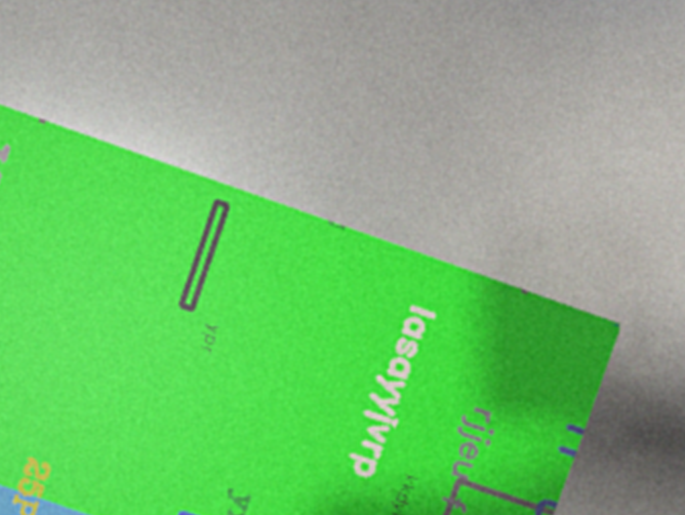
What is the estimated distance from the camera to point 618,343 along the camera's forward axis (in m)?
0.188

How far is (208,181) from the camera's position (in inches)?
6.35

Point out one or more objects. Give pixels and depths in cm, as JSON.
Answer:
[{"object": "book", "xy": [83, 456], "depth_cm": 15.2}]

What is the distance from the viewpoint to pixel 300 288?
16.0 centimetres

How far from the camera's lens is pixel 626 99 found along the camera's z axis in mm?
194

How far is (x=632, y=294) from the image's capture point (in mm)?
190
